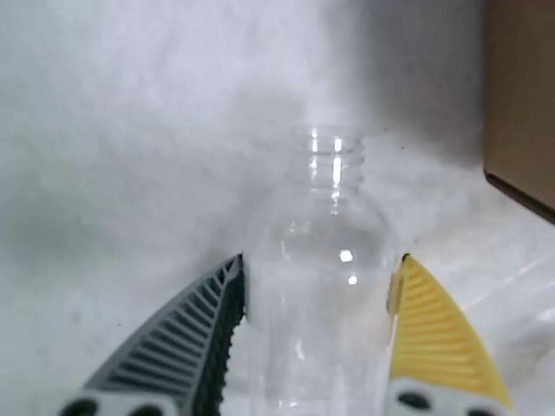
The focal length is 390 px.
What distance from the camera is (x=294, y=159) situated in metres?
0.116

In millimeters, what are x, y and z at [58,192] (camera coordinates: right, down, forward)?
(-68, -5, 122)

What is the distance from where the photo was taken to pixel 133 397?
0.074m

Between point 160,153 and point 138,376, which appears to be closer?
point 138,376

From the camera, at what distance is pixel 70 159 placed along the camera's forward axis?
0.387ft

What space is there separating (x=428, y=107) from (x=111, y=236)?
0.105m

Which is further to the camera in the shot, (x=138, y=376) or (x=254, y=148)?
(x=254, y=148)

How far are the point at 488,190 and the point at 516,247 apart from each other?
2.3 centimetres

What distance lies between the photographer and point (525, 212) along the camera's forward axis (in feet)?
0.398

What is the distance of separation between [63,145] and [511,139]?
0.404 feet

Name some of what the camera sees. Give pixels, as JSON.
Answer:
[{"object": "clear bottle", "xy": [329, 199]}]

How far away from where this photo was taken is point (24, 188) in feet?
0.398

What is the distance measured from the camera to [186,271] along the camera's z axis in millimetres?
131

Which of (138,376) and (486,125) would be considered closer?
(138,376)

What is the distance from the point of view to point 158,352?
0.281 feet

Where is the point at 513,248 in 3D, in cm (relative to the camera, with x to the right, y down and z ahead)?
(7.5, 1.2, 12.6)

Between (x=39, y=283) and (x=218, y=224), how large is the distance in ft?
0.216

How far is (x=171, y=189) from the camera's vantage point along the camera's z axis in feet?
0.396
